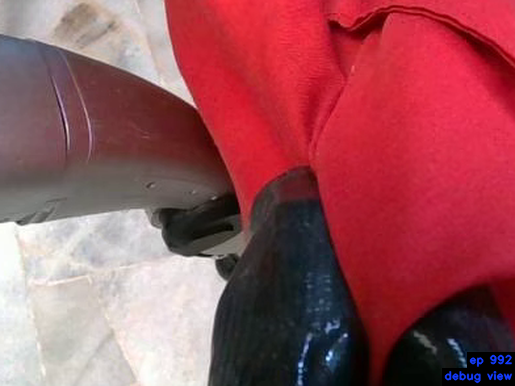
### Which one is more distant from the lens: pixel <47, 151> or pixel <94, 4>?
pixel <94, 4>

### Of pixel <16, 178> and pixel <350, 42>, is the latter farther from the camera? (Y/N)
N

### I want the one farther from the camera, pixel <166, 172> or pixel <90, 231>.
pixel <90, 231>

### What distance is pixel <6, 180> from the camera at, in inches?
9.8in

